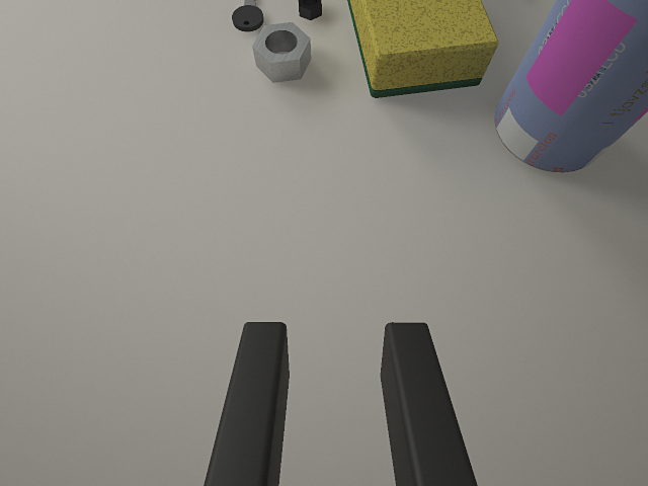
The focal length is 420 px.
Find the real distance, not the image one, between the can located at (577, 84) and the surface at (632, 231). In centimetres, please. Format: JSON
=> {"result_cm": 9.6}
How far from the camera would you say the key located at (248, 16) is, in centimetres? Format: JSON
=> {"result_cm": 28.9}
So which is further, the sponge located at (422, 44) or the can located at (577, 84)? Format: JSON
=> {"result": "sponge"}
